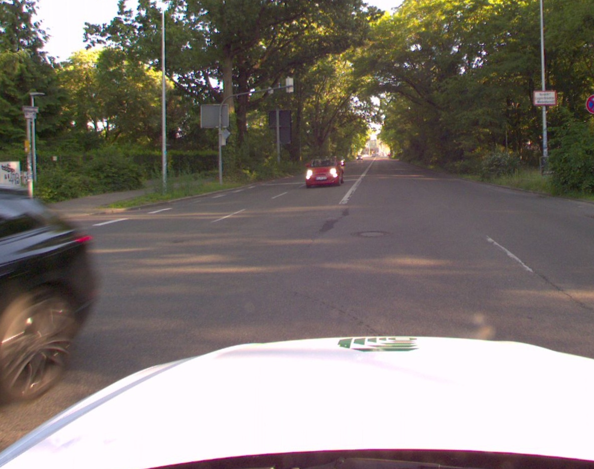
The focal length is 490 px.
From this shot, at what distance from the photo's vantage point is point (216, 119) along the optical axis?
27215mm

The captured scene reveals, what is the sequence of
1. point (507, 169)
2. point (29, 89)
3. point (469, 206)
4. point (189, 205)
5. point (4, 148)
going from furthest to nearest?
point (29, 89), point (4, 148), point (507, 169), point (189, 205), point (469, 206)

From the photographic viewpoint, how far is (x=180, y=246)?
365 inches

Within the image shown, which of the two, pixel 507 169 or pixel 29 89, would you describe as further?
pixel 29 89

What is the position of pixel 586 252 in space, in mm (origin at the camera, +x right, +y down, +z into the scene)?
(4336, 301, 6891)

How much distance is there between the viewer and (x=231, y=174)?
3044cm

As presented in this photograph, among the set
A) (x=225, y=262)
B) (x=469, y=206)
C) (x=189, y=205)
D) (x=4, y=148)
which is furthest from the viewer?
(x=4, y=148)

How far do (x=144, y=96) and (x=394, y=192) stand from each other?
3458 cm

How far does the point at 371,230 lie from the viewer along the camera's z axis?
9.64m

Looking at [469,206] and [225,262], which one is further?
[469,206]

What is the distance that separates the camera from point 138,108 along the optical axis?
2089 inches

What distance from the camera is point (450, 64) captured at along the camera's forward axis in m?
32.3

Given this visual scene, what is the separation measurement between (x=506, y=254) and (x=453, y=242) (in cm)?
135

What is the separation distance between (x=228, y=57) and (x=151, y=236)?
69.7 ft

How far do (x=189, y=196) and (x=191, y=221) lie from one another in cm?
959

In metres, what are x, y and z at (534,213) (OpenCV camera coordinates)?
(5.78, -0.44, 11.26)

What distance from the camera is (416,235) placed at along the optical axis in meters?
8.82

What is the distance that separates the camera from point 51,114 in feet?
99.1

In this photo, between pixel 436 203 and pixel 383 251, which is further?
pixel 436 203

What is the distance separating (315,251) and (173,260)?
2142mm

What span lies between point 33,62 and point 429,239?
27904mm

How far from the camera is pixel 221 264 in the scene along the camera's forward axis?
24.0ft

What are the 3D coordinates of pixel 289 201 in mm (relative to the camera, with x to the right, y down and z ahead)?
(-182, -1179, 17288)
